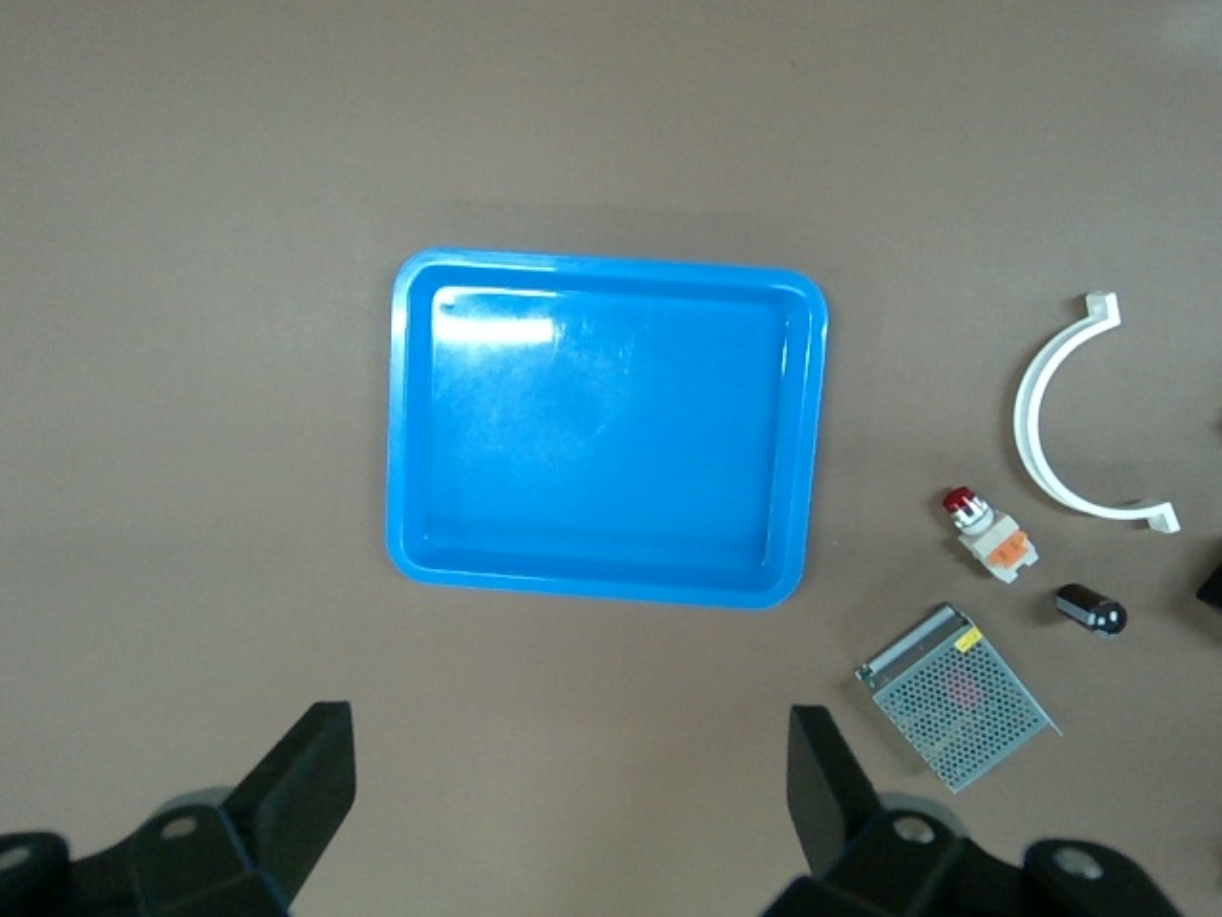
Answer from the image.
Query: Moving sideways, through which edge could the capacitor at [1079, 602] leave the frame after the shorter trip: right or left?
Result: right
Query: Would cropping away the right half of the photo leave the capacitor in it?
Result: no
